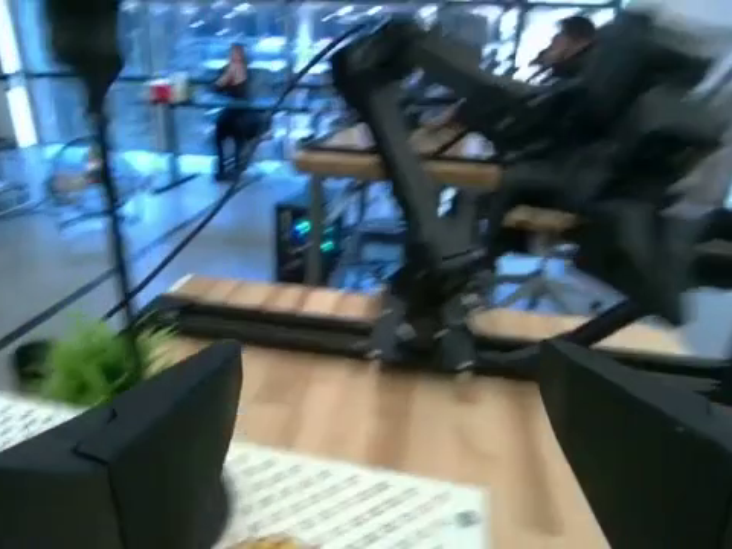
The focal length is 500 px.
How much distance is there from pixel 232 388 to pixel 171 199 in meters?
4.85

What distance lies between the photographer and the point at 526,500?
1.456 feet

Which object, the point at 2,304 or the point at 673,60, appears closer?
the point at 673,60

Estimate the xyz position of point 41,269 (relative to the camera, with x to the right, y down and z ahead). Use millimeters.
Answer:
(-2027, -33, 2989)

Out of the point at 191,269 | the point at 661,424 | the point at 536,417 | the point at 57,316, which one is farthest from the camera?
the point at 191,269

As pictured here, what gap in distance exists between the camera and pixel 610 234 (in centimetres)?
33.1

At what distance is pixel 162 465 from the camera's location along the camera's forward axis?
0.07 meters

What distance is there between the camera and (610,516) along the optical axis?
0.275ft

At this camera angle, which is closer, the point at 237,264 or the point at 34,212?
the point at 237,264

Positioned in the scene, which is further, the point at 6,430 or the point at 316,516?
the point at 6,430

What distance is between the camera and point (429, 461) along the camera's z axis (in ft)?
1.59

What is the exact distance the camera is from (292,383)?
0.59 metres

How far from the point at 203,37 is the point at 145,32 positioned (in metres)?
0.52

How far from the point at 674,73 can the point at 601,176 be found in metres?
0.08

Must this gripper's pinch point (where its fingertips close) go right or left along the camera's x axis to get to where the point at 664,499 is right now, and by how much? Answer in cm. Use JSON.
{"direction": "right", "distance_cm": 3.7}

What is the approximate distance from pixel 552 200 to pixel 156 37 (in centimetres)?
492.7

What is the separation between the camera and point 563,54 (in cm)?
36.4

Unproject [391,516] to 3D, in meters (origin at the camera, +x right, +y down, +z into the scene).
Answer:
(0.013, 0.126, 0.255)

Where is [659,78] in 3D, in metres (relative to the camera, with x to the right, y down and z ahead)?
(0.193, -0.129, 0.331)

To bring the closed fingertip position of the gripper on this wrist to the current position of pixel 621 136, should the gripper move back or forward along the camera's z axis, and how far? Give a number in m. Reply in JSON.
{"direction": "forward", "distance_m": 0.216}

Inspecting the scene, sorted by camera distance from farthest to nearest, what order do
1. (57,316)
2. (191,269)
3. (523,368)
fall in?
(191,269), (57,316), (523,368)

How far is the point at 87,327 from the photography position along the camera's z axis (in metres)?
0.38

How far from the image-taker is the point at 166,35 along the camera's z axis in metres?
4.34

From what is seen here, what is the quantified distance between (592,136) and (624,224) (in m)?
0.07

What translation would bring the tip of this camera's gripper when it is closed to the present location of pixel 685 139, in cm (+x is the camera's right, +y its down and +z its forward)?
(19.1, -10.4, 20.2)

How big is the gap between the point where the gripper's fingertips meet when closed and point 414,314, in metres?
0.52

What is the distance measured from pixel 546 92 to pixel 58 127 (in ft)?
17.33
